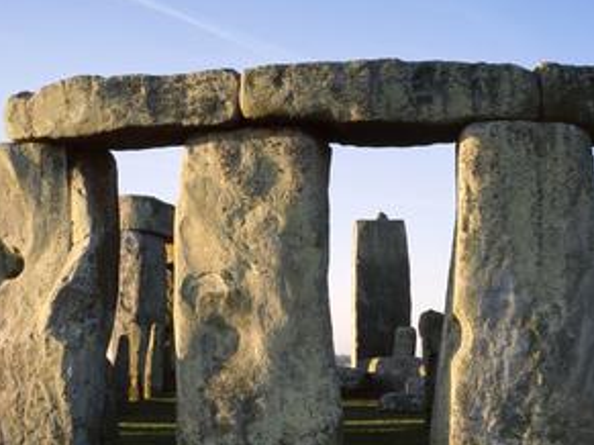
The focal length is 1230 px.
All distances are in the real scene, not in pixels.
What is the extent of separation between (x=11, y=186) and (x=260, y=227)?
1974 millimetres

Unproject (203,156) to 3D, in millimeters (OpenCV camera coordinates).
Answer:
(-663, -471, 8772)

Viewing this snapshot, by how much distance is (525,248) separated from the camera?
8297 mm

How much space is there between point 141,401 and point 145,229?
275 cm

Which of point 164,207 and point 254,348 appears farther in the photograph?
point 164,207

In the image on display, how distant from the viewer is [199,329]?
867cm

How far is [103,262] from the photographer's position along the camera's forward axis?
8.98 metres

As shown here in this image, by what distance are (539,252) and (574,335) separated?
610 millimetres

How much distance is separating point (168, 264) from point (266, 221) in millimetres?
8475

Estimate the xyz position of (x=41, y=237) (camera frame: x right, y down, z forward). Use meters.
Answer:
(-1.86, 0.11, 9.12)

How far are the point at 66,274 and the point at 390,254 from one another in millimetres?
9848

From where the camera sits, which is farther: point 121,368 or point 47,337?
point 121,368

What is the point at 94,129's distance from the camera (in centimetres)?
883

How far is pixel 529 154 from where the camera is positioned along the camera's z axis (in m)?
8.33

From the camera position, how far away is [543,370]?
27.0ft

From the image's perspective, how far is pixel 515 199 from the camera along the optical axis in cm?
831

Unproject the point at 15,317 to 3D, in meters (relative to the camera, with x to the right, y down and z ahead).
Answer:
(-2.01, 0.68, 8.95)

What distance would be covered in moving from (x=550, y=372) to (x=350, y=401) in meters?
6.98

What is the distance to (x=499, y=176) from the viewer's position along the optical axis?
8.30 metres

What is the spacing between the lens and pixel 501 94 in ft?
27.7
